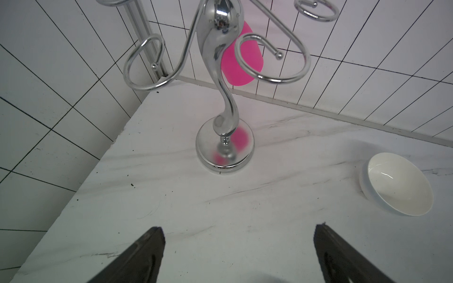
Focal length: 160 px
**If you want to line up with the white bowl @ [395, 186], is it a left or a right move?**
Confirmed: right.

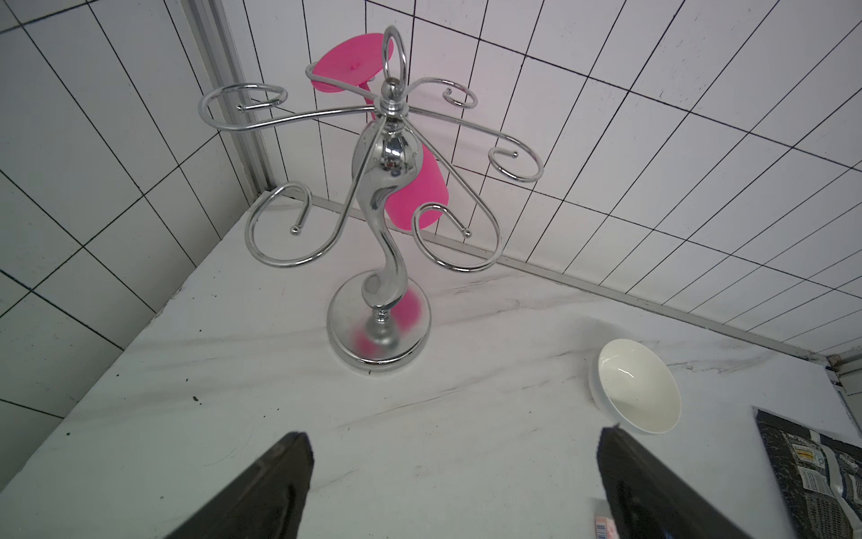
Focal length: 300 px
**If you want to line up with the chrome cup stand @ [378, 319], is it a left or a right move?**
Confirmed: left.

